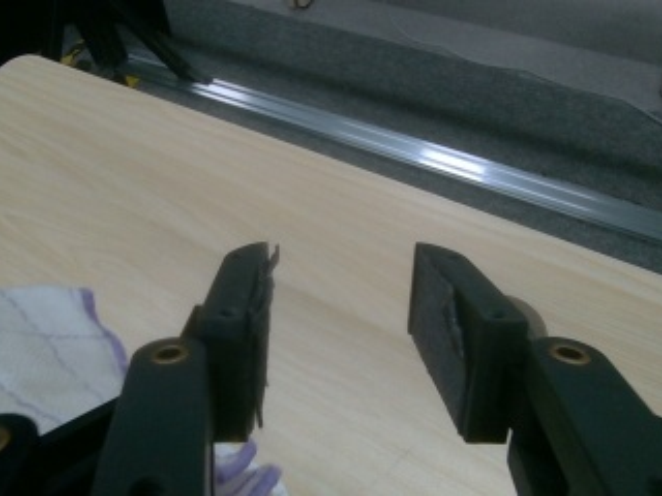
1. At what distance from the camera does the spot at <598, 342> appear in cm? Number only.
29.3
2. Roughly how far is the spot at <534, 135> from the spot at <371, 213> in the actual scene in cm? Number only.
102.9
3. Measure the spot at <470, 387> to the spot at <598, 342>, straight line. Answer in cm. Number only.
26.5
